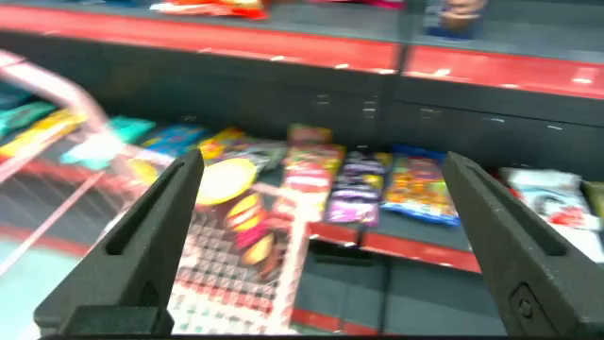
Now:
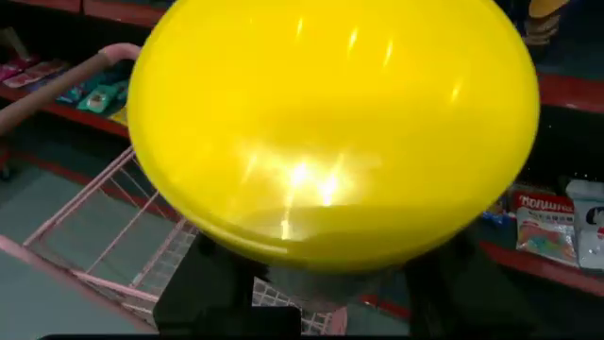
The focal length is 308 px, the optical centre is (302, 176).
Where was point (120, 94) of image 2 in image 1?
[26, 120]
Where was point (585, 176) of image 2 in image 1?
[526, 166]
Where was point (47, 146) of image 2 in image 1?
out of view
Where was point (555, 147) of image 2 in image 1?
[497, 140]
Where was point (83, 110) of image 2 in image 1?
out of view
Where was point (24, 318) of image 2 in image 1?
out of view
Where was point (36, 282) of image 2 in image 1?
out of view
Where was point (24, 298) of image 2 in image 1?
out of view
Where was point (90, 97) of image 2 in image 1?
out of view
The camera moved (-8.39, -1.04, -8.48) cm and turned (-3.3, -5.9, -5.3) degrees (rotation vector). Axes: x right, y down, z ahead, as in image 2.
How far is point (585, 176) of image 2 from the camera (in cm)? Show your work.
Same point in image 1: (526, 166)
Lens distortion: small
Without the rotation = (526, 166) rotated by (3.3, 5.9, 5.3) degrees = (580, 171)
Shift in x = 580 - 585 = -5 px, too small to triangulate
Depth ≈ 83.6 cm
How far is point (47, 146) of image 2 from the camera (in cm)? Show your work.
Same point in image 1: out of view, so can't triangulate
Depth ≈ 167.8 cm
